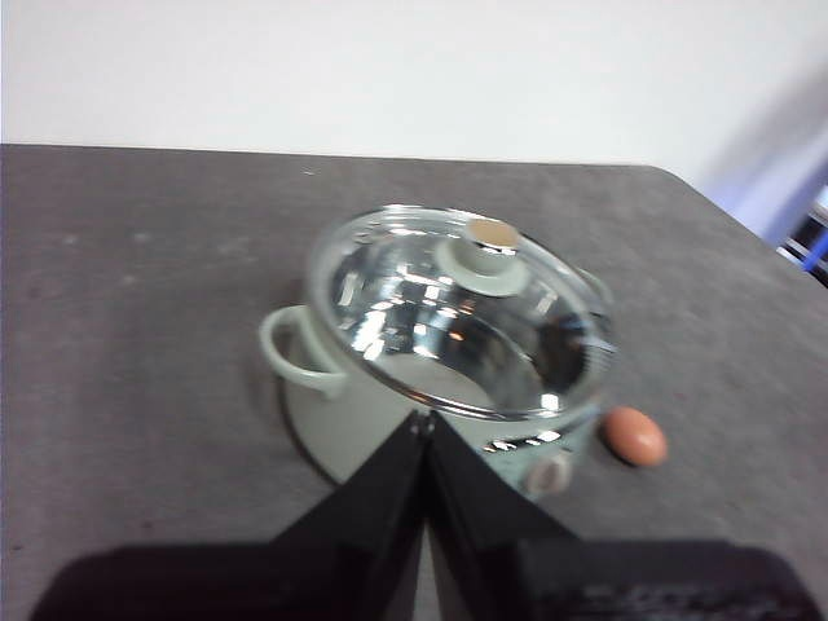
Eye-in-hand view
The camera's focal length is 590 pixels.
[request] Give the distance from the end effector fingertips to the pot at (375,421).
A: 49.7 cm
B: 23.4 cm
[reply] B: 23.4 cm
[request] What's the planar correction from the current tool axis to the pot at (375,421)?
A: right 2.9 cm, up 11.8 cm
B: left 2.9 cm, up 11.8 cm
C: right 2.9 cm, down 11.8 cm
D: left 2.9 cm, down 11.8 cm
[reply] D: left 2.9 cm, down 11.8 cm
